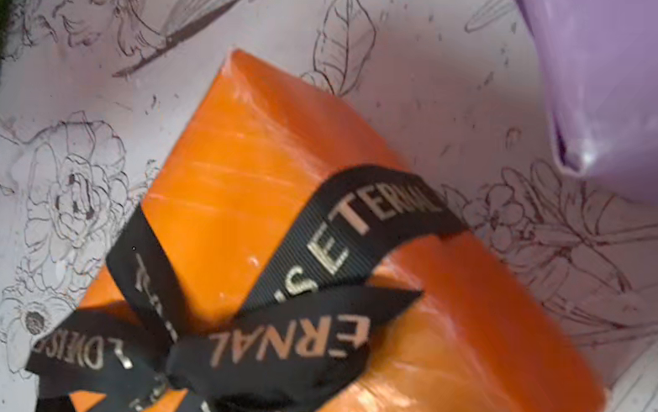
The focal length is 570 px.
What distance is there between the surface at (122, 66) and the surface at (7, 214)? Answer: approx. 143 mm
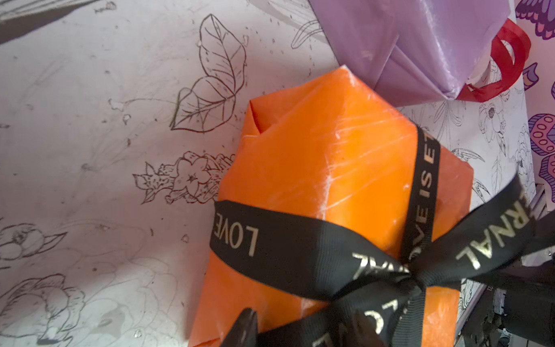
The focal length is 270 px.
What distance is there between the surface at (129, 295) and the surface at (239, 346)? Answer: approx. 88 mm
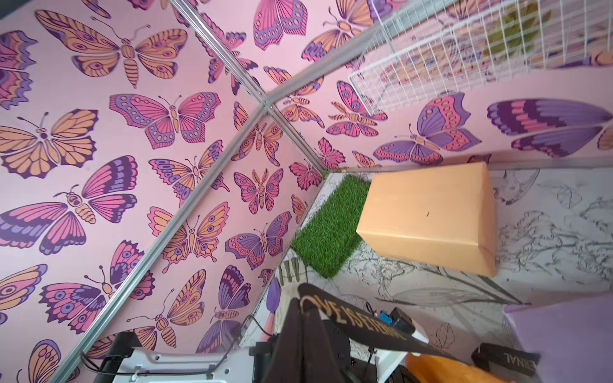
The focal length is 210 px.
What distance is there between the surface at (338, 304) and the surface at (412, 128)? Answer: approx. 591 mm
